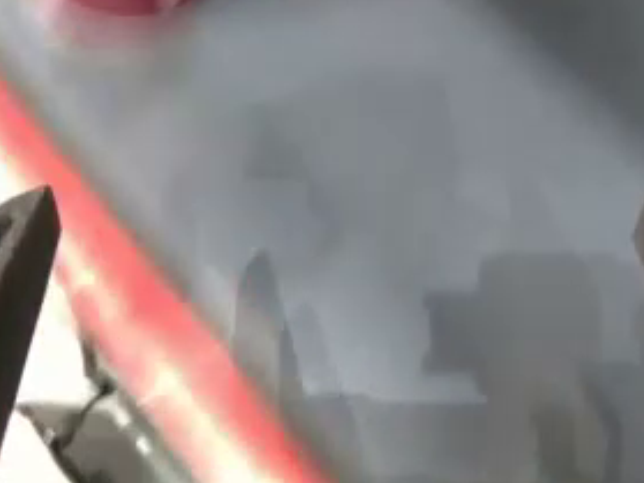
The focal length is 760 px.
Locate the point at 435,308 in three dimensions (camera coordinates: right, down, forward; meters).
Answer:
(0.035, 0.021, 0.238)

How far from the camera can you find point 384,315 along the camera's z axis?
0.24m

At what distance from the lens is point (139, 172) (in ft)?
0.82

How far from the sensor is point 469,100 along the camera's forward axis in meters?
0.26

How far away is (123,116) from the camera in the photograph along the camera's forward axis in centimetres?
25.8

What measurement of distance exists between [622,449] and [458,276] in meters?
0.07

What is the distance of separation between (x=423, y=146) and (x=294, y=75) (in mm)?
52

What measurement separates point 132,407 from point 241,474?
4.3 centimetres

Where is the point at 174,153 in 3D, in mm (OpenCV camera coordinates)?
(-50, -30, 253)

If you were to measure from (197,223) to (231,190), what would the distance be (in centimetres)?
1.6

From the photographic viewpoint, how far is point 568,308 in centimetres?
23.9

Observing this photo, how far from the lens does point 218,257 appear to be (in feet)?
0.79

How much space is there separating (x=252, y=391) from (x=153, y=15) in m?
0.14

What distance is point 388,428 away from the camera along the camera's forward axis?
226 millimetres

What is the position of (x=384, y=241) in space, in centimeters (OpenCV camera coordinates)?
(2.0, 0.0, 24.5)

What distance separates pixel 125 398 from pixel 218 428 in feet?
0.12

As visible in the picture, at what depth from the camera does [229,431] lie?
0.24 meters

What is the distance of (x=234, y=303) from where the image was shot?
0.779 ft
